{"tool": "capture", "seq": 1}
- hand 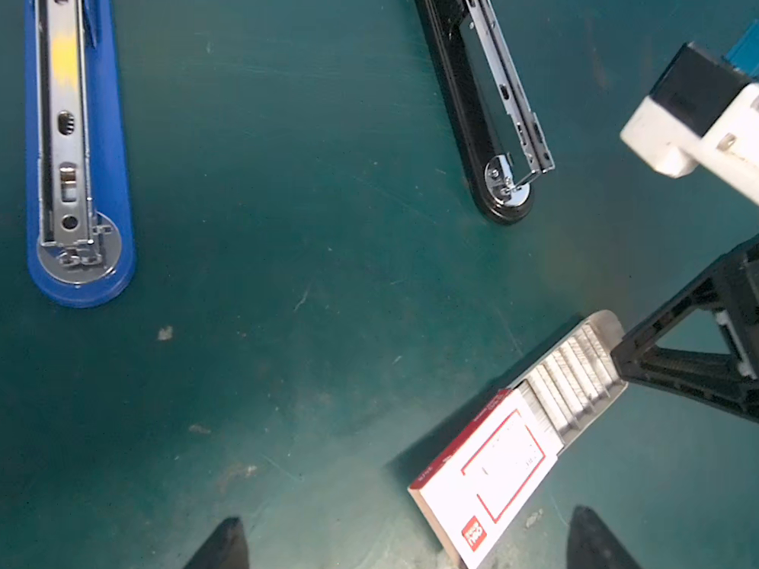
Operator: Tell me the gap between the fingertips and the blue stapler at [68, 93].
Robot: 7.2 in.
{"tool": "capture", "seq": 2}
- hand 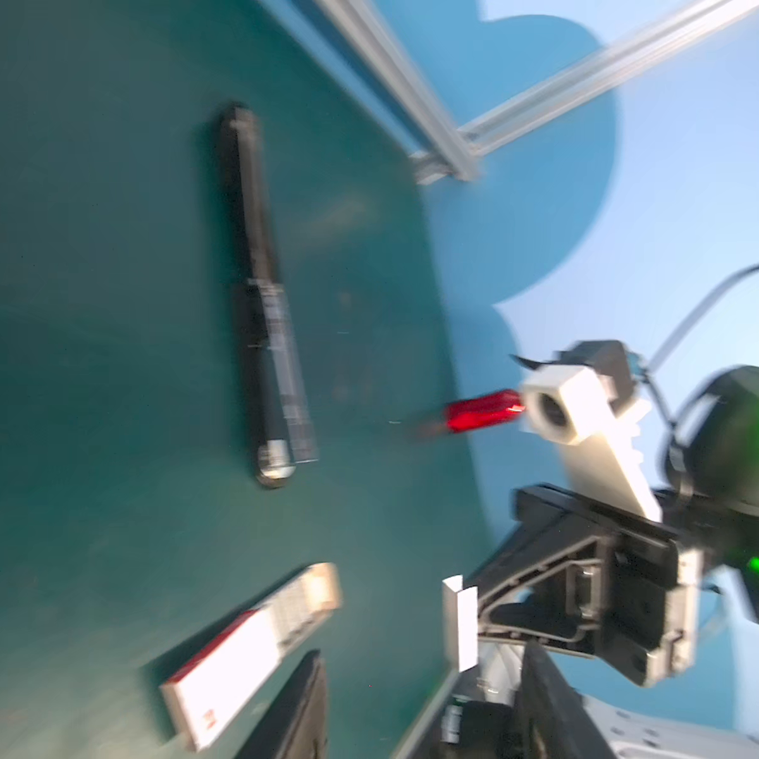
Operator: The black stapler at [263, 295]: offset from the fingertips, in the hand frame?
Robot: 4.6 in to the left; 0.6 in up; 10.1 in forward.
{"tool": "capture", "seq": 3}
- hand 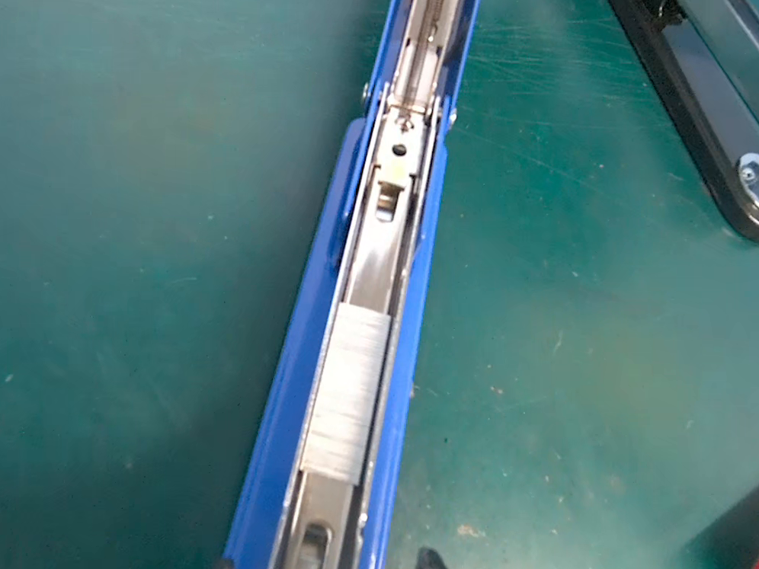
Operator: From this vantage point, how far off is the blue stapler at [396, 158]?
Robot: 4.7 in.
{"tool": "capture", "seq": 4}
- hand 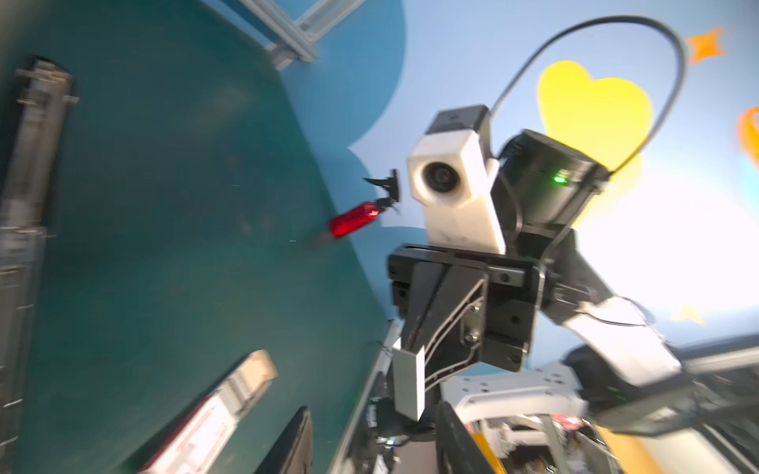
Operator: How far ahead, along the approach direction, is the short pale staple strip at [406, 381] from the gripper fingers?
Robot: 0.9 in.
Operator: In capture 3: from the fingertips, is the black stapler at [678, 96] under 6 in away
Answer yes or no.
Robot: No.
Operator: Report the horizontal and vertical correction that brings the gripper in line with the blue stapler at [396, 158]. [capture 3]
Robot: 0.7 in to the right; 2.2 in up.
